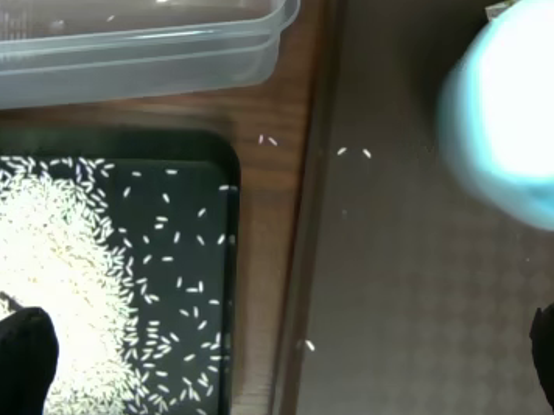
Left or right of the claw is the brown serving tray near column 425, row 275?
right
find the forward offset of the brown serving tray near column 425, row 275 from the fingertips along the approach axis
roughly 182 millimetres
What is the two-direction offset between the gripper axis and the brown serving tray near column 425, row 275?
81 millimetres to the right, 137 millimetres down
